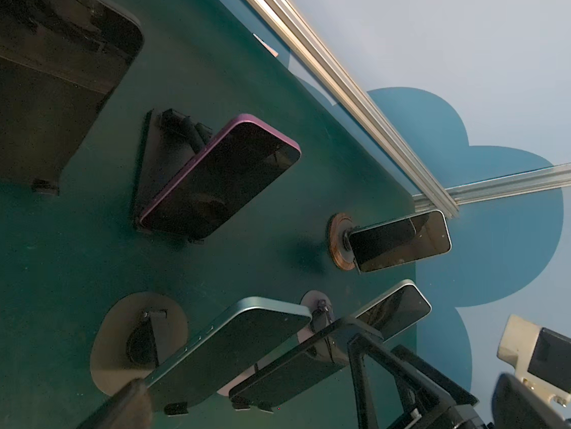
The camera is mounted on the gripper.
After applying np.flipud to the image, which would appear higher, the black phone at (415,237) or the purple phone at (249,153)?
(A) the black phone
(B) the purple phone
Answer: A
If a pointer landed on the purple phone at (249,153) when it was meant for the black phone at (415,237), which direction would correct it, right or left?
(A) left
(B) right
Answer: B
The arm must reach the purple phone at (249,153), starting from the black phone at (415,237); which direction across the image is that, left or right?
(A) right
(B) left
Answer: B
